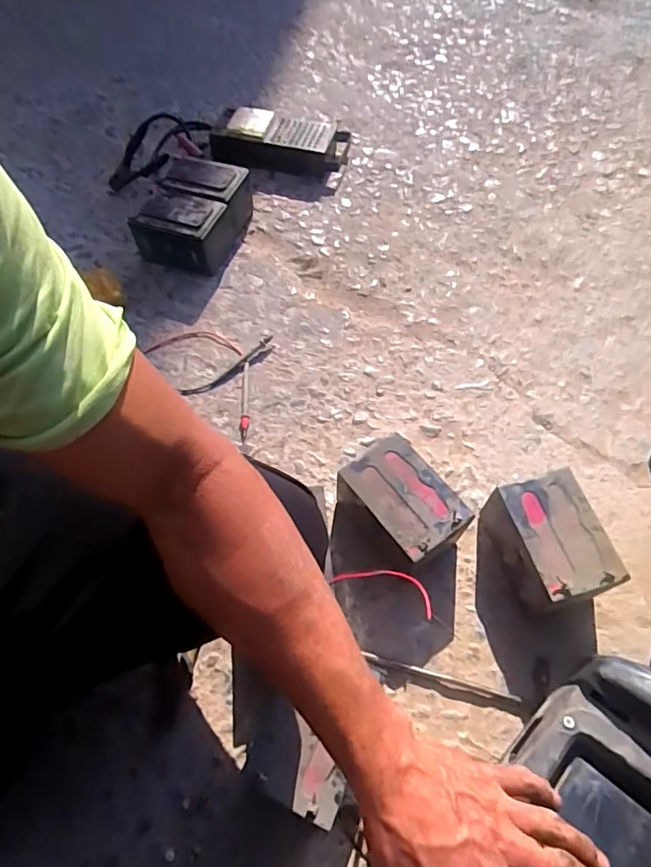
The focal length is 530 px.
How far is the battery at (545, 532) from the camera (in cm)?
67.4
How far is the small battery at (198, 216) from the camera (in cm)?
97.6
